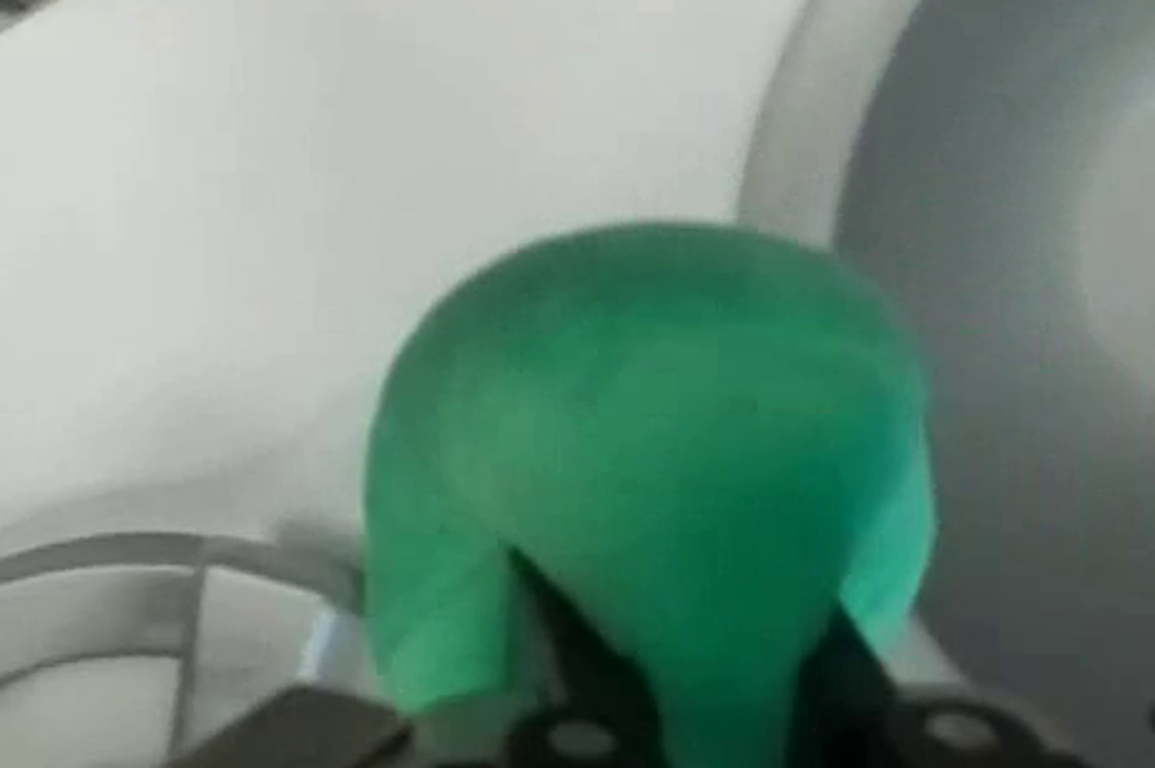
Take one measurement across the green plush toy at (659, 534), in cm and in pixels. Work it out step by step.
Real size ~ 4.9 cm
Opposite edges: (370, 428), (907, 626)
Size in the image = sqrt((907 - 370)**2 + (626 - 428)**2) = 572 px
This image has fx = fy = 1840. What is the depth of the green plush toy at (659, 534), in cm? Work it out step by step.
Depth = focal length * real size / size in the image = 1840 * 4.9 / 572 = 15.8 cm
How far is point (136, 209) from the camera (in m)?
0.25
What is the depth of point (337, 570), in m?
0.26
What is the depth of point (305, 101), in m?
0.24
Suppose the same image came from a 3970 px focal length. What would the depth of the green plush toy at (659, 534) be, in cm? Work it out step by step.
Depth = focal length * real size / size in the image = 3970 * 4.9 / 572 = 34.0 cm
